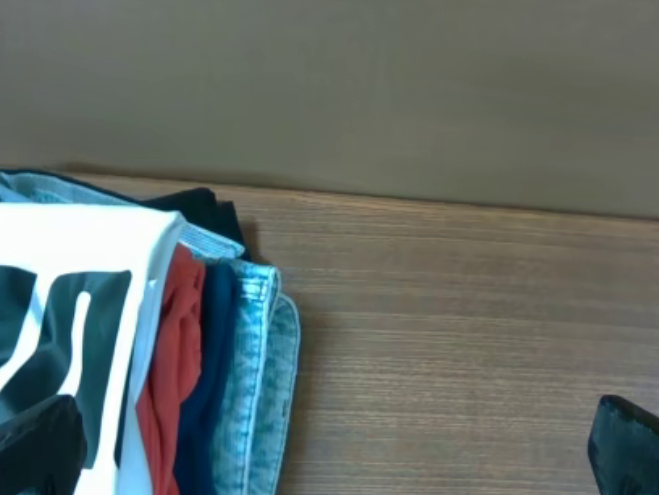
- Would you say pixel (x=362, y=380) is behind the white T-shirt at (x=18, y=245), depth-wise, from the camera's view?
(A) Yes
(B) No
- A
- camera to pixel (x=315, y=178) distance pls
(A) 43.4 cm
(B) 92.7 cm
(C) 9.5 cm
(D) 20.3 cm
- A
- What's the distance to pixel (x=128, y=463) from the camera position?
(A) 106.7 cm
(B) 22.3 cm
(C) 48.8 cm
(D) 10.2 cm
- B
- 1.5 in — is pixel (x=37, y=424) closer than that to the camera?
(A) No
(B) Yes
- A
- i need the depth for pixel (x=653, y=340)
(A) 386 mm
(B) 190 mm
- A
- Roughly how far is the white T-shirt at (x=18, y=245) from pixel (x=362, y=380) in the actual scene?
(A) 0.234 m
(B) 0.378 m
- A
